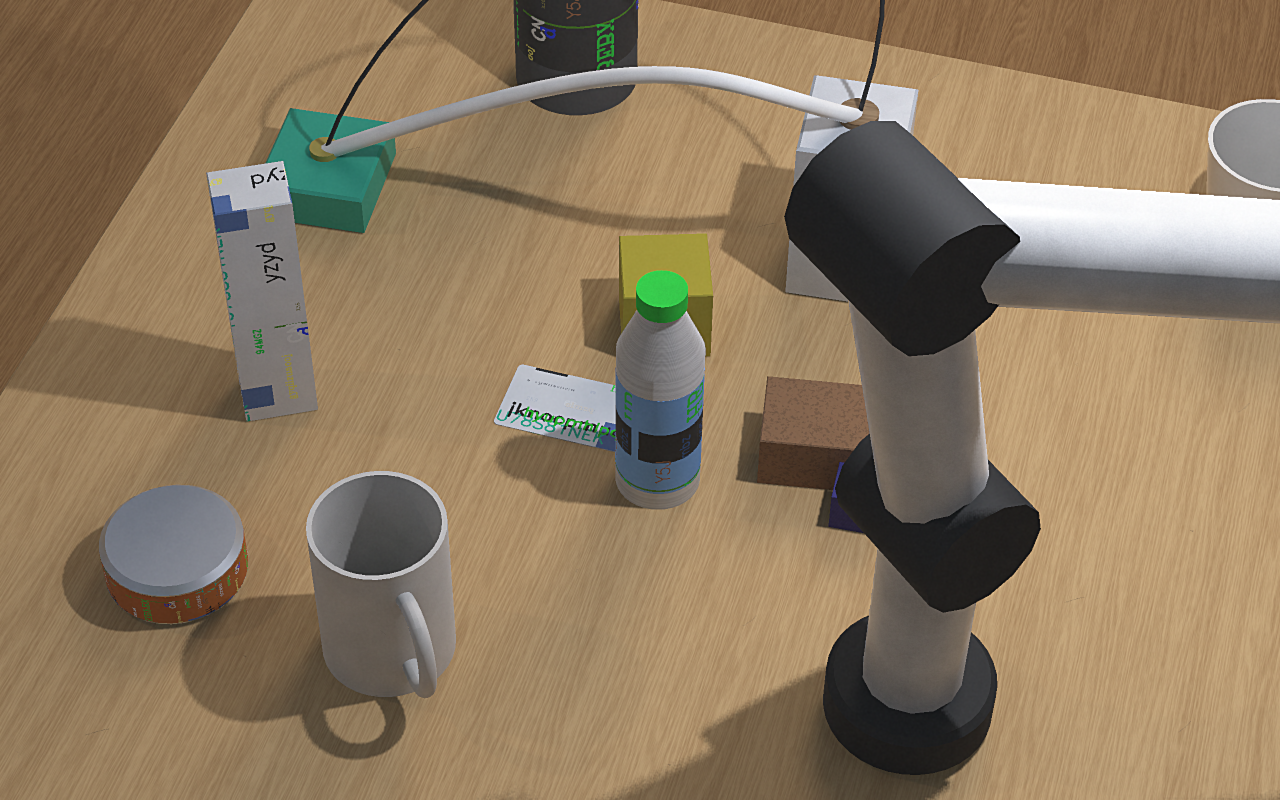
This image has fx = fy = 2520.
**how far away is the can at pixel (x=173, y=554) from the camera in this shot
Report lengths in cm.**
148

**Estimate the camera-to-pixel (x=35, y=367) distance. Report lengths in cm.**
163

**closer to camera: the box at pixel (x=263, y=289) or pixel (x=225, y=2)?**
box at pixel (x=263, y=289)

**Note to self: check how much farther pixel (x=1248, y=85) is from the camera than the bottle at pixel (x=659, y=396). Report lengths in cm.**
142

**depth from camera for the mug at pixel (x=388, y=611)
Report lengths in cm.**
140

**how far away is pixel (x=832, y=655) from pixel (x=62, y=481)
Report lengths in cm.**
49

